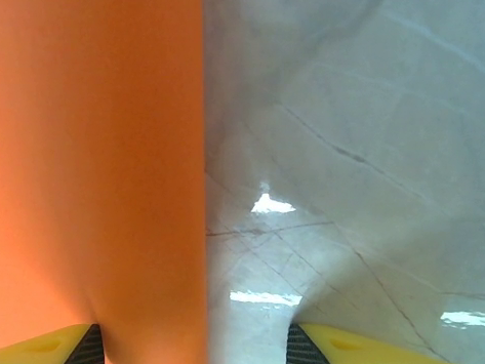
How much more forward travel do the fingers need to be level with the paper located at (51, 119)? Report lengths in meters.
0.008 m
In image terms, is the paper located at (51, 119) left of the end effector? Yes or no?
yes
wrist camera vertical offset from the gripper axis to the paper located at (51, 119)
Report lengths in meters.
up 0.051 m
